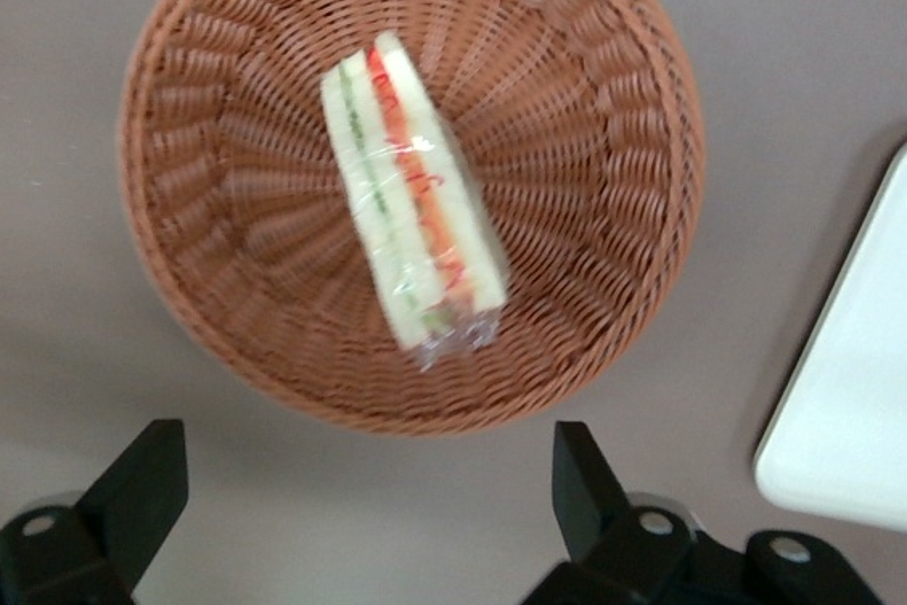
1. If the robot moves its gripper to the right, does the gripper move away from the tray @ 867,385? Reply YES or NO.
NO.
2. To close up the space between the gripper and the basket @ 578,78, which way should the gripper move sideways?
Right.
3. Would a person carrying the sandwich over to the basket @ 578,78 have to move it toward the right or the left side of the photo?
Right.
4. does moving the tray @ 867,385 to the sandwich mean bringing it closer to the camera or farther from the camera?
Closer.
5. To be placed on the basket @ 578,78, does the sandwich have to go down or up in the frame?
Up.
